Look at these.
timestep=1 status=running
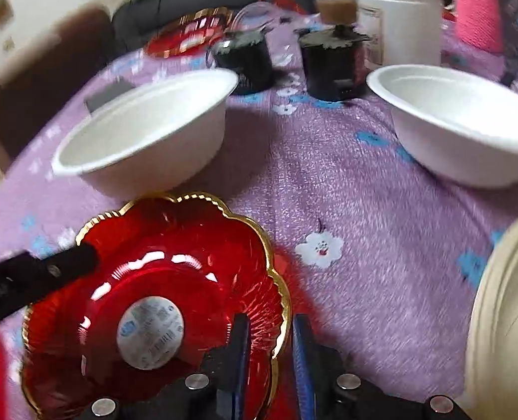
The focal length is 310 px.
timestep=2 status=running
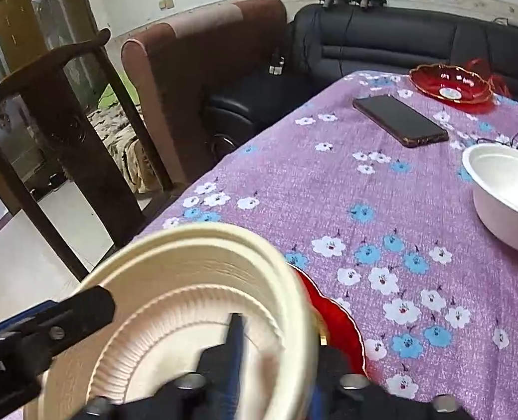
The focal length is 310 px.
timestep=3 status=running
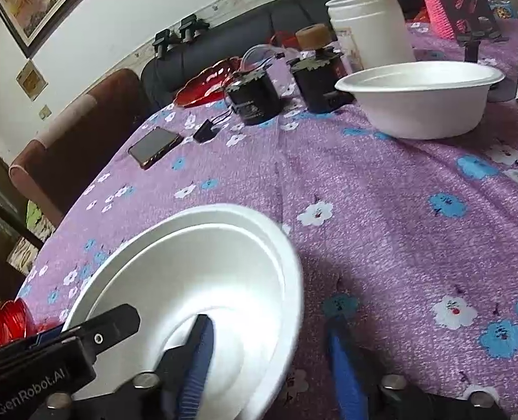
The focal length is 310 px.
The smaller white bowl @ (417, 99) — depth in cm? About 16.8cm
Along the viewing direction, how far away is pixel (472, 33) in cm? About 20.1cm
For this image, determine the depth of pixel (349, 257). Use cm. About 16.9cm
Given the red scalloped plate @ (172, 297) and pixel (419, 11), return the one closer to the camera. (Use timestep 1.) The red scalloped plate @ (172, 297)
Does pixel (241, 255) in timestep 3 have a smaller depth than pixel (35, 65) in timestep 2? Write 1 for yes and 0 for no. 1
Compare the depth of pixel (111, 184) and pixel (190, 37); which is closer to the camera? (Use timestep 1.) Pixel (111, 184)
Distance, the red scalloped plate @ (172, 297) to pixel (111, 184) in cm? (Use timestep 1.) About 8.2cm
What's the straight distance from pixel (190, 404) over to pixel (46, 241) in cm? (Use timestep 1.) About 24.2cm
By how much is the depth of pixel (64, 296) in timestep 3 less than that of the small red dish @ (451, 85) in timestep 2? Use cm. 18.9cm
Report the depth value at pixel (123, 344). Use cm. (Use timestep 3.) About 15.9cm
